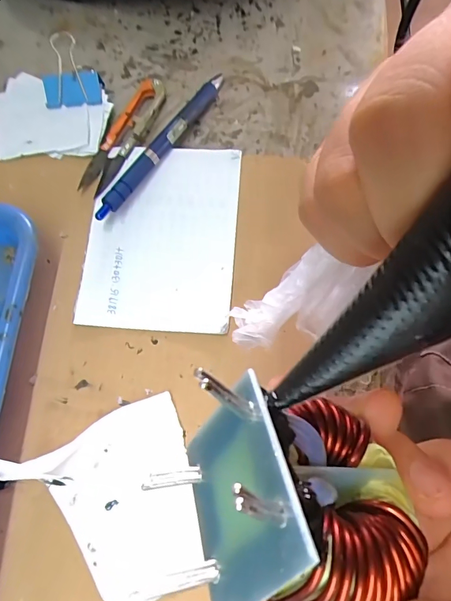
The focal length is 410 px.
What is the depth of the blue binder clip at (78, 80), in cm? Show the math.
Opposite edges: (67, 32), (67, 107)
True size: about 5.3 cm
Size in pixels = 107 - 32 = 75 px
Depth = focal length * true size / size in pixels = 410 * 5.3 / 75 = 29.0 cm
